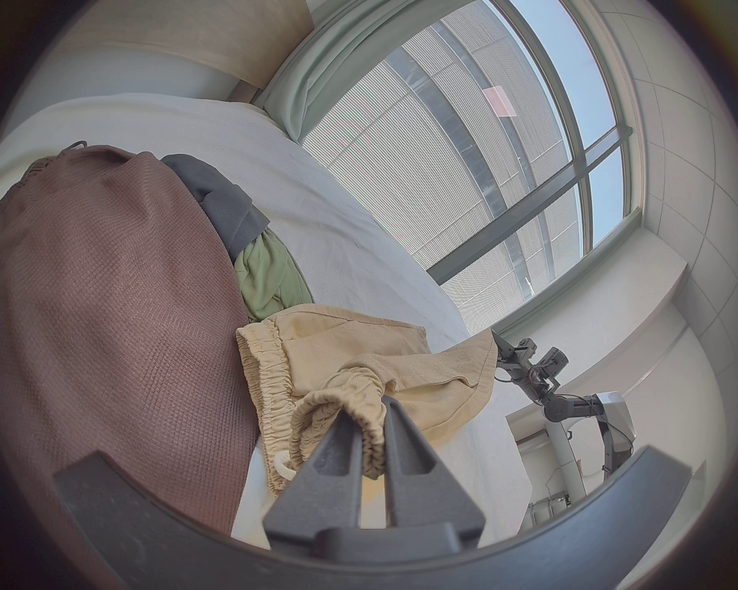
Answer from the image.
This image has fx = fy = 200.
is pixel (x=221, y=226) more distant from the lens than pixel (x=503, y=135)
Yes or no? no
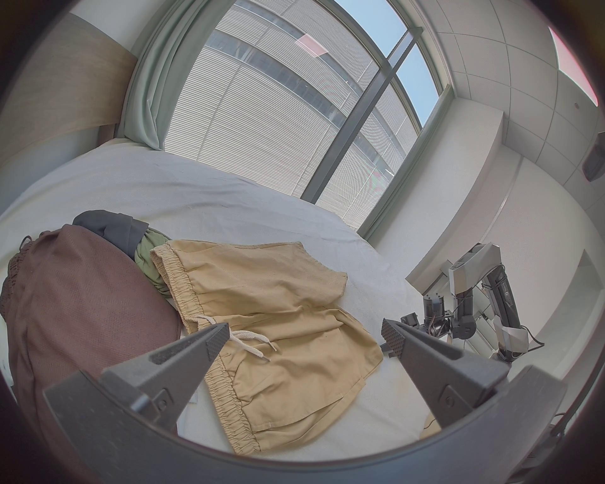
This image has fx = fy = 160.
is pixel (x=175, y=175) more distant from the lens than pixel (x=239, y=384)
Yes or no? yes
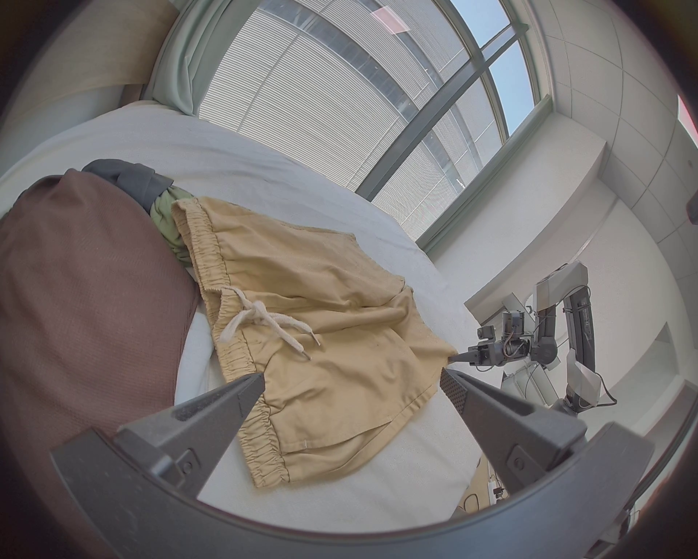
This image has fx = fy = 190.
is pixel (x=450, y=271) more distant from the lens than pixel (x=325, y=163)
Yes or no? yes
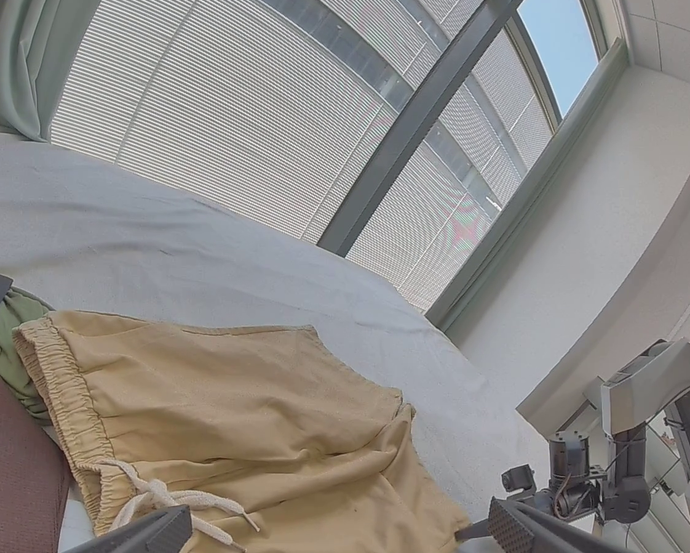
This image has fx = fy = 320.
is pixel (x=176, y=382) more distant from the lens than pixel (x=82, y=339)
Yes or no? yes
